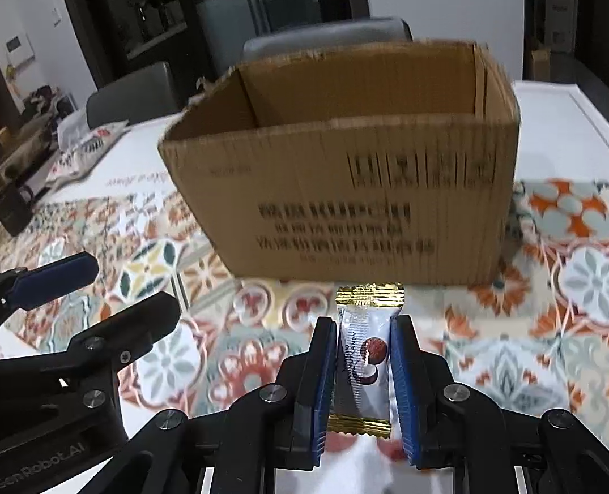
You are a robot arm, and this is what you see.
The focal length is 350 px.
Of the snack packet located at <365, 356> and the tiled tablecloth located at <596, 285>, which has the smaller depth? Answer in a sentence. Between the tiled tablecloth located at <596, 285> and the snack packet located at <365, 356>, the nearer to the camera turns out to be the snack packet.
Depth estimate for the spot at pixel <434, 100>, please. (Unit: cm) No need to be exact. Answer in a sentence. In camera coordinates, the spot at pixel <434, 100> has a depth of 28 cm.
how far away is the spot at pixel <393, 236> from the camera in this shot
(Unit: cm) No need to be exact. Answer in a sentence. From where the picture was taken, the spot at pixel <393, 236> is about 23 cm away.
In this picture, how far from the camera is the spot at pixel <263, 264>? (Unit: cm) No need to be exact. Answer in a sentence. From the lens, the spot at pixel <263, 264> is about 29 cm away.
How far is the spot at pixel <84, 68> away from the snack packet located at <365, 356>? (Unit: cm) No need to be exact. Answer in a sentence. The snack packet located at <365, 356> lies at a distance from the spot at pixel <84, 68> of about 221 cm.
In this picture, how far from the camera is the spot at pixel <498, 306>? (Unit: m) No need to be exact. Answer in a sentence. Relative to the camera, the spot at pixel <498, 306> sits at a depth of 0.23 m.
